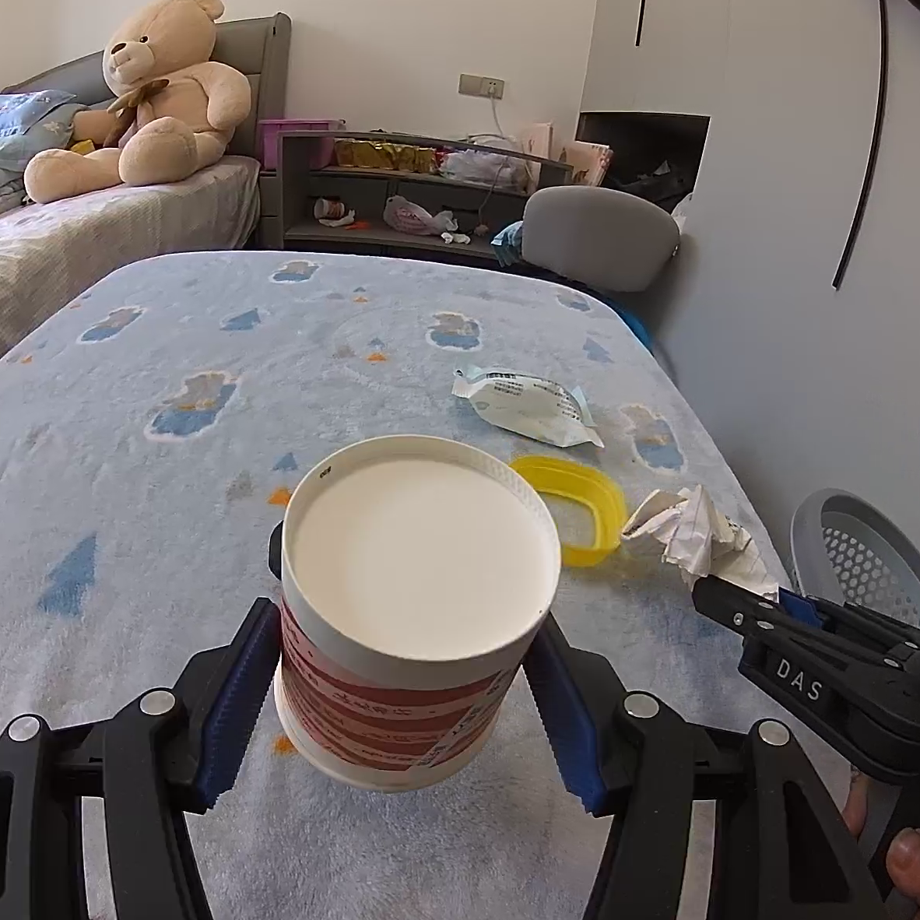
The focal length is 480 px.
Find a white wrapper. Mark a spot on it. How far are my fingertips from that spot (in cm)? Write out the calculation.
Where the fingertips would meet: at (398, 625), depth ~ 13.1 cm
White wrapper: at (519, 402), depth ~ 30.5 cm
Forward = object depth - fingertip depth = 30.5 - 13.1 = 17.4 cm
Right of the fingertips ~ 8.0 cm
Down from the fingertips ~ -9.9 cm
Straight-line distance = sqrt(forward**2 + right**2 + down**2) = sqrt(17.4**2 + 8.0**2 + (-9.9)**2) = 21.6 cm
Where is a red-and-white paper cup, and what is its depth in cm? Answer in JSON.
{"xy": [419, 560], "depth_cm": 9.3}
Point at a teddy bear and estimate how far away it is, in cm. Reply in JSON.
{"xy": [177, 135], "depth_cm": 79.6}
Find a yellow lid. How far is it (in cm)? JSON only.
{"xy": [553, 476], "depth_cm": 27.2}
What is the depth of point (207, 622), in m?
0.196
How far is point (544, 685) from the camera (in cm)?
9.5
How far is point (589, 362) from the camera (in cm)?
42.0
